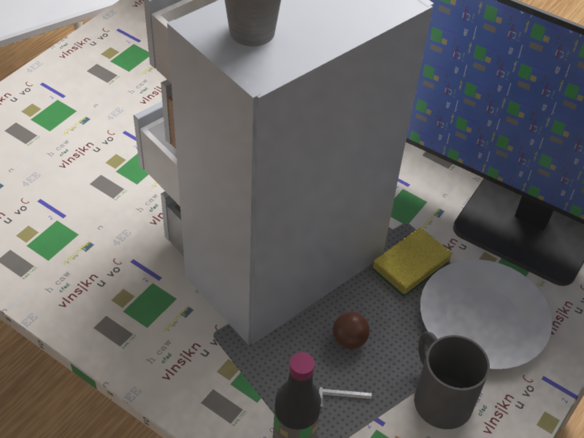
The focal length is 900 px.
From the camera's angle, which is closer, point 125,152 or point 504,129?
point 504,129

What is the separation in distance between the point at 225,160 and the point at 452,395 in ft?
1.472

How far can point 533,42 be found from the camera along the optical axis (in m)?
1.302

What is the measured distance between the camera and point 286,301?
1369 millimetres

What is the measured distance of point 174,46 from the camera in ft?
3.572

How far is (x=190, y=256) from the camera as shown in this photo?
4.577 feet

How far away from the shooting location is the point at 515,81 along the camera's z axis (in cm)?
136.4

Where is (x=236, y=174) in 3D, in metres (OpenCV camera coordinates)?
(-0.070, -0.055, 1.126)

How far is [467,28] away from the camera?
1.349m

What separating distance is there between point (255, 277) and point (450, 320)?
354 mm

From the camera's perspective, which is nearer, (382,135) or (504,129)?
(382,135)

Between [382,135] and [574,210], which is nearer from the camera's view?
[382,135]

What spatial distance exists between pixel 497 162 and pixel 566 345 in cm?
31.5

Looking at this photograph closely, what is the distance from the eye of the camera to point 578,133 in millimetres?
1362

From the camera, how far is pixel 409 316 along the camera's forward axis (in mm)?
1431

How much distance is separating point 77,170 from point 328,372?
0.591m

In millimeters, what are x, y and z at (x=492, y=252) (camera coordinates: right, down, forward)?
(337, 56, 1517)
